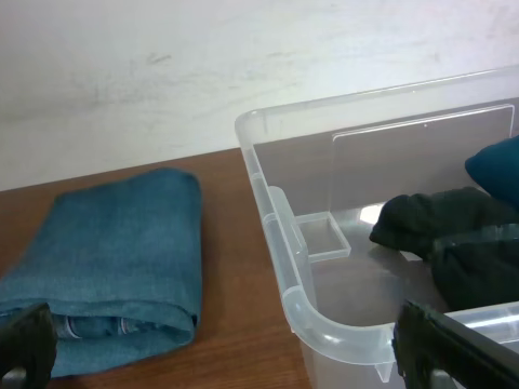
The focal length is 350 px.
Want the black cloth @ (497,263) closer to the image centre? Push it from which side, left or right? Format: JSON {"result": "right"}
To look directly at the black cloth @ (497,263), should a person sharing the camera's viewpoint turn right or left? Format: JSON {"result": "right"}
